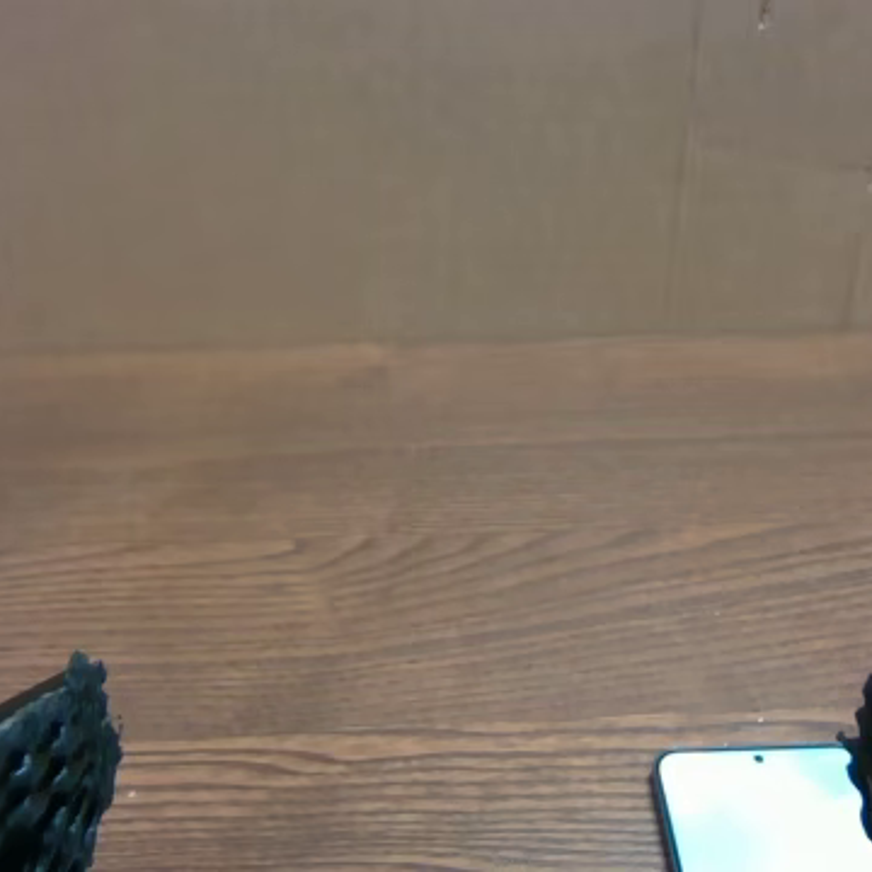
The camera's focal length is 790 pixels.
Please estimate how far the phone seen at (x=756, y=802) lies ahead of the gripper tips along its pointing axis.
Roughly 0.115 m.
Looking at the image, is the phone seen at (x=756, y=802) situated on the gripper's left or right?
Right.
